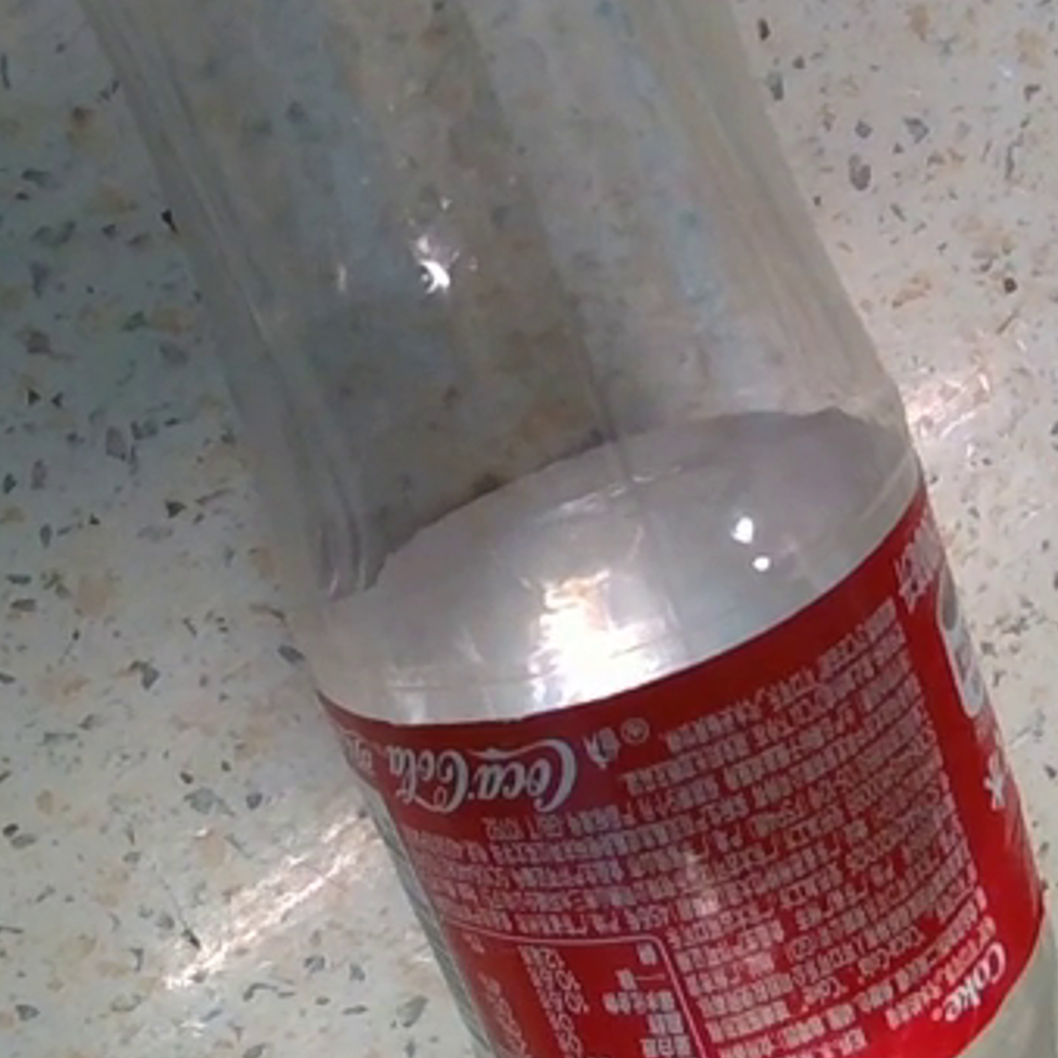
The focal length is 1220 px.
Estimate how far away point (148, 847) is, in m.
0.146
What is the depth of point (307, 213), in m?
0.139
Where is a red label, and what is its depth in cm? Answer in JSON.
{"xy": [728, 897], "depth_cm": 9.6}
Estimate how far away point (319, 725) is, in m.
0.149
